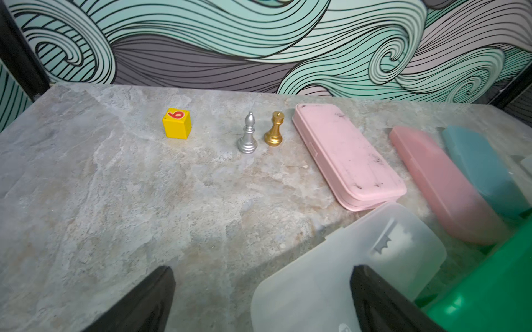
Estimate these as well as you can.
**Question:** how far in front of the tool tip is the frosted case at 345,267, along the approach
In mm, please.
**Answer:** 58 millimeters

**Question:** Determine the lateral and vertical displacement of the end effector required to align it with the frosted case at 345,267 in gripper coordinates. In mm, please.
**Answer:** 80 millimeters right; 76 millimeters down

